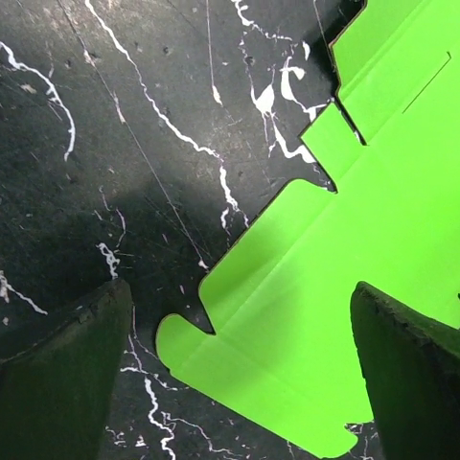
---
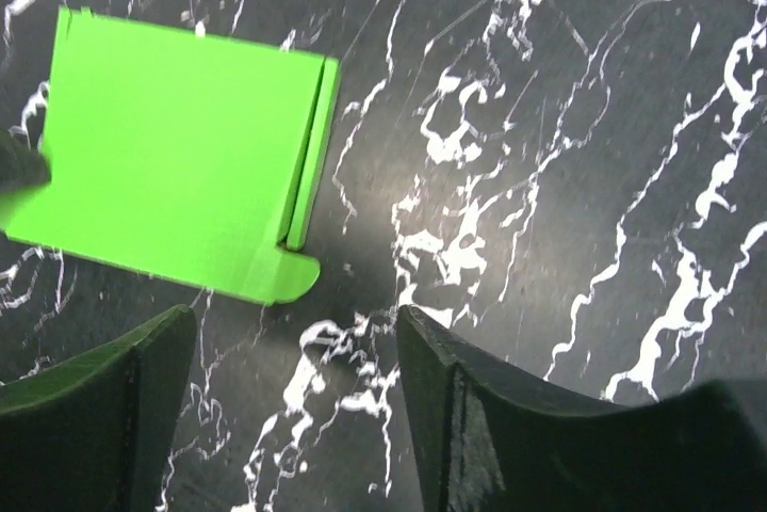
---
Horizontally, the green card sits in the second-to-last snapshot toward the right.
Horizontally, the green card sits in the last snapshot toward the left.
